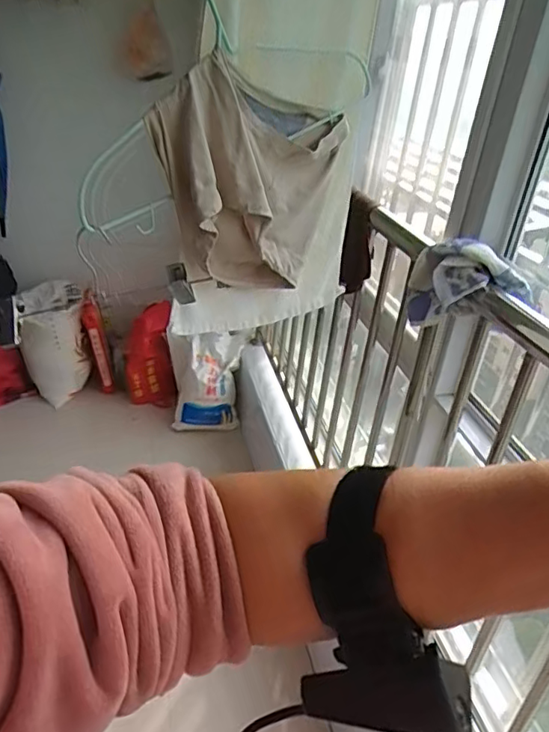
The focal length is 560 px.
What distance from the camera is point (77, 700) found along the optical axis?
0.205m

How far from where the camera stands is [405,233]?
1.456m

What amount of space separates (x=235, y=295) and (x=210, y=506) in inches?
24.17

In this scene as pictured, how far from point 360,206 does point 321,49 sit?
0.566 metres

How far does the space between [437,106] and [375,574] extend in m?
1.453

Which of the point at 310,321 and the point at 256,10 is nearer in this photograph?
the point at 256,10

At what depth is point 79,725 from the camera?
21.2cm

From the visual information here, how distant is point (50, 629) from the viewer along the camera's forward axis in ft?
0.645

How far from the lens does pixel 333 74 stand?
0.804m

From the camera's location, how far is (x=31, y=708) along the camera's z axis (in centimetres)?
19.5

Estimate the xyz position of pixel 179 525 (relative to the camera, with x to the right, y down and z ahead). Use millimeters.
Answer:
(-44, 73, 257)

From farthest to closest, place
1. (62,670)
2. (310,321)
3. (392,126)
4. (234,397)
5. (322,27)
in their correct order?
(234,397)
(310,321)
(392,126)
(322,27)
(62,670)

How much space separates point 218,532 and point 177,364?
2.650 m

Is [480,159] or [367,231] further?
[367,231]

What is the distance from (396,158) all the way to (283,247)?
3.594 ft

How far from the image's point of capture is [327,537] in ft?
0.836

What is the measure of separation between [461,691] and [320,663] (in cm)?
130.9

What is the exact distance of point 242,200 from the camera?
67.6cm

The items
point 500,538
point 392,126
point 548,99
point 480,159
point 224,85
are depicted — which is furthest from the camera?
point 392,126

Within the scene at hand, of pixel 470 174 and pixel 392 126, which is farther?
pixel 392 126

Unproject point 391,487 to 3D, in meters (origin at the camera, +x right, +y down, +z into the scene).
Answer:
(0.053, 0.055, 0.253)

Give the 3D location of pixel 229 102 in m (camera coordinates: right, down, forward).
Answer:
(-0.052, -0.302, 0.643)

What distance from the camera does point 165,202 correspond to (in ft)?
2.257
